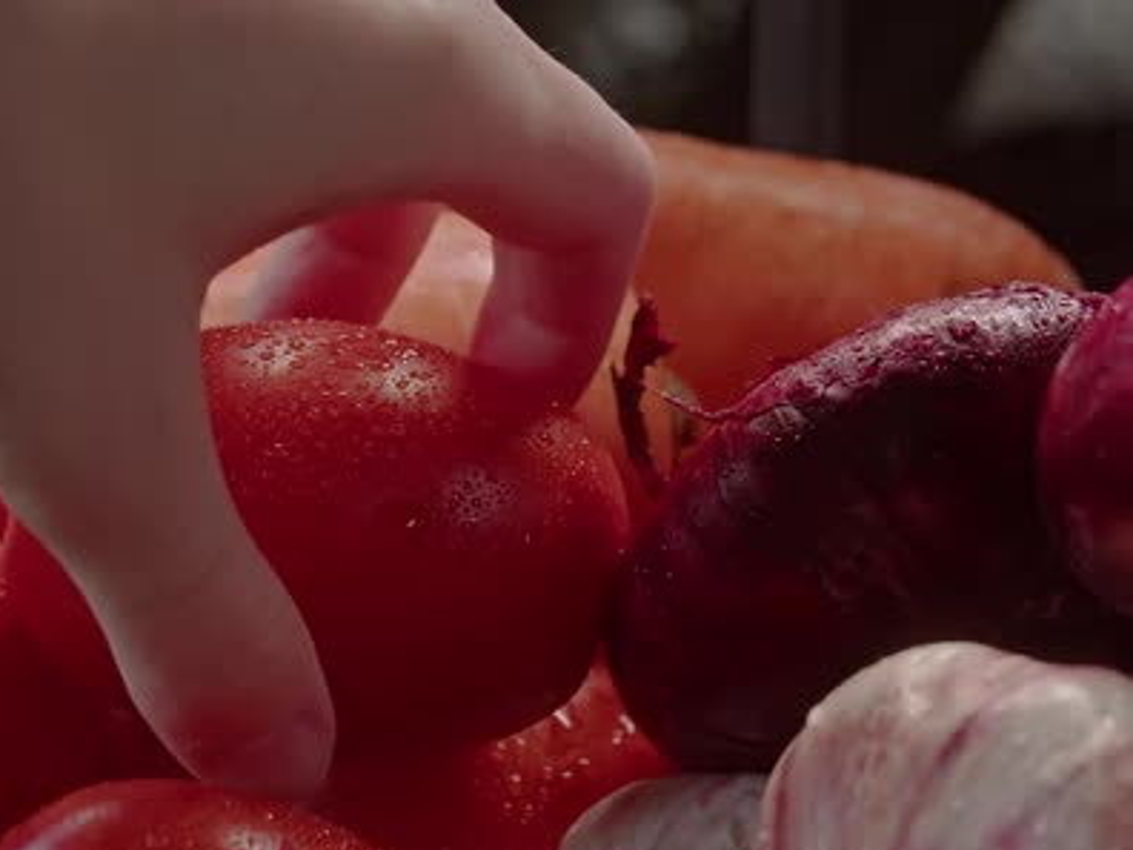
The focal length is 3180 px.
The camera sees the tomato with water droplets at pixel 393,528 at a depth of 38.1 centimetres.
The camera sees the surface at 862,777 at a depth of 31.5 centimetres.
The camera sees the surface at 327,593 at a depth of 38.1 centimetres.
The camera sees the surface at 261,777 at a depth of 36.6 centimetres.
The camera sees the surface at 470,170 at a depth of 36.9 centimetres.
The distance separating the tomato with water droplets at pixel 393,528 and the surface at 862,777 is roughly 8.3 centimetres.
